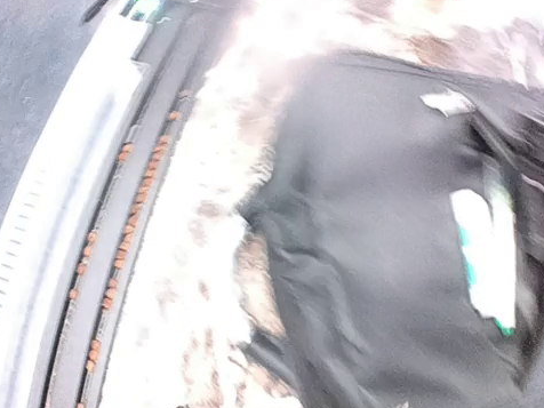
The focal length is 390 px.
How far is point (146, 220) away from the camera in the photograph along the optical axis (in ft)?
1.019

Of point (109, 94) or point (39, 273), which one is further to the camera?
point (109, 94)

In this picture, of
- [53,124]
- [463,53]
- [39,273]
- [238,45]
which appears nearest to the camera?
[39,273]

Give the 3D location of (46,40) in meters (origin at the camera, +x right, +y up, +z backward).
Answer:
(-0.243, 0.178, -0.351)

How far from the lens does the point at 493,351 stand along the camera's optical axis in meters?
0.232

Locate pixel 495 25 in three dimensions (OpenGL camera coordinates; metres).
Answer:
(0.335, 0.279, -0.489)

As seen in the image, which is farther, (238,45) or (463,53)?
(463,53)

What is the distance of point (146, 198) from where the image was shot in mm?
317

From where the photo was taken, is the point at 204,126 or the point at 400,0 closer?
the point at 204,126

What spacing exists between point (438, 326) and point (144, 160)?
0.270m

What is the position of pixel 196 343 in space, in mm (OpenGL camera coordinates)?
(-59, -106, -284)

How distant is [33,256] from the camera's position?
280 millimetres

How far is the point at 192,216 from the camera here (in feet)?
1.043

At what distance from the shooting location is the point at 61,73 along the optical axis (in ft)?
1.113

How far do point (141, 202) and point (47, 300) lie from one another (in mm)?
113

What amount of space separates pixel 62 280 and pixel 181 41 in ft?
0.846

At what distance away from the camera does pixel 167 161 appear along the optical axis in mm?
331

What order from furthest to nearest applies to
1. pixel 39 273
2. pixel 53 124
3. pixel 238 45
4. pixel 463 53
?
1. pixel 463 53
2. pixel 238 45
3. pixel 53 124
4. pixel 39 273

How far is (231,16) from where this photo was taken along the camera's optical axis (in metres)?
0.399

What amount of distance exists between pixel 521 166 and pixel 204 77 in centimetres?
28.8

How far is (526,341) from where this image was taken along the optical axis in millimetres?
229

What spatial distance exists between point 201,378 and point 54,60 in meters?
0.336

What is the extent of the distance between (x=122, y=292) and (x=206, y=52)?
0.805ft
